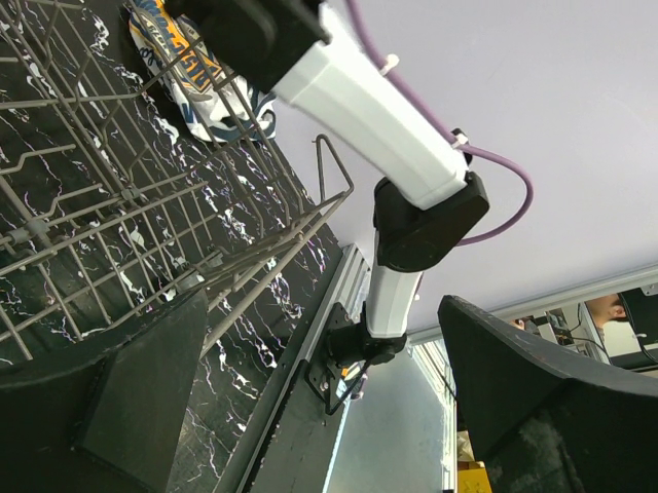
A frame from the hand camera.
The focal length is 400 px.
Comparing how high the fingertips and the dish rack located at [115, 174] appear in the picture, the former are lower.
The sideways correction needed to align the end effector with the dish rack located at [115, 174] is 10 in to the left.
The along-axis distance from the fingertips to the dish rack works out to 11 in.
